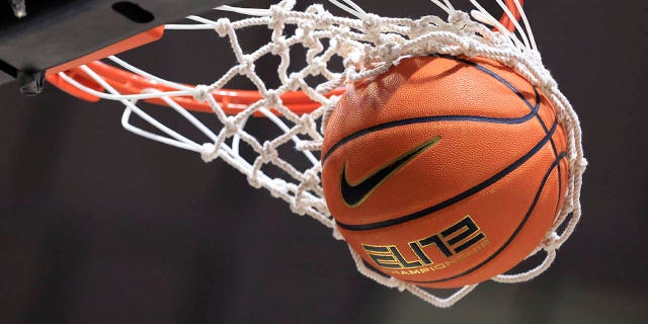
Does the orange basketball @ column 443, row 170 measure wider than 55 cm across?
Nope.
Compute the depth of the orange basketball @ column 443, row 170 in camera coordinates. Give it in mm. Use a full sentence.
The orange basketball @ column 443, row 170 sits 1117 mm from the camera.
